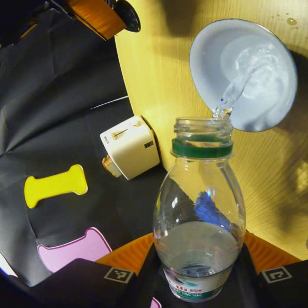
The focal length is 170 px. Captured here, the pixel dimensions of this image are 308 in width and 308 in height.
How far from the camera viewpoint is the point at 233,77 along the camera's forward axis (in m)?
0.091

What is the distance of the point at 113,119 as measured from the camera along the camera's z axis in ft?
3.053

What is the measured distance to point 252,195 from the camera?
8.73 inches

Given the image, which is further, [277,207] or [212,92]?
[277,207]

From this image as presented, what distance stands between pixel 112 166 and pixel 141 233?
271 millimetres

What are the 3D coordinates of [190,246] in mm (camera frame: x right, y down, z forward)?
(17, 60, 81)

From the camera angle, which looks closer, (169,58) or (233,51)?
(233,51)

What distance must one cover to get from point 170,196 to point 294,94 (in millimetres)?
88

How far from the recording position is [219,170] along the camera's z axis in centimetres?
8.4

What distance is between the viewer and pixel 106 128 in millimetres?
889

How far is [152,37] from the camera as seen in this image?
22.1cm

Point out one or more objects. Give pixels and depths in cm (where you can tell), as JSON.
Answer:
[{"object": "teacup", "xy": [243, 75], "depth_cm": 8.2}, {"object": "water bottle", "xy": [200, 210]}]

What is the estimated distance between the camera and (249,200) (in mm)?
236

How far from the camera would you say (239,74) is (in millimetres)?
85

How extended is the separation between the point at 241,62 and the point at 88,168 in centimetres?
70.3

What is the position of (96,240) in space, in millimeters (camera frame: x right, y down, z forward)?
(-201, 294, 436)

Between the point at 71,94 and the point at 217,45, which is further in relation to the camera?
the point at 71,94

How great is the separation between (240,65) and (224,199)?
9.2 centimetres
